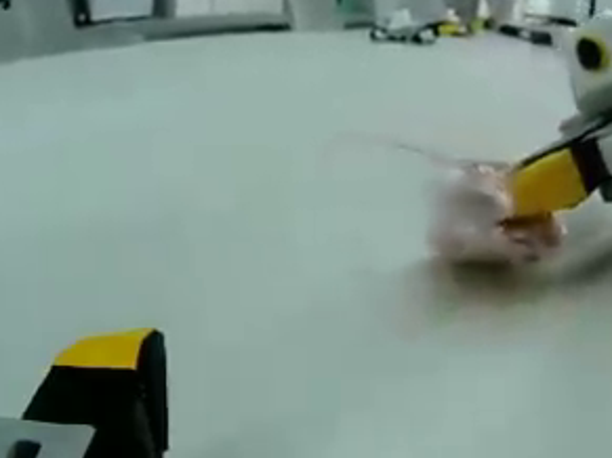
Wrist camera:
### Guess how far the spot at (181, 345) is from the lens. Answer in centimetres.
~19.4 cm.

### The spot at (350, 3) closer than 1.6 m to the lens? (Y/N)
N.

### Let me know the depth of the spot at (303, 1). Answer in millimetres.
~1657 mm.

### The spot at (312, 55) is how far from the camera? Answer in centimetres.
~86.4 cm.

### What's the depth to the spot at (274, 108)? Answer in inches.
~20.5 in.

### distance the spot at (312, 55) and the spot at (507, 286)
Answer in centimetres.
~75.5 cm.

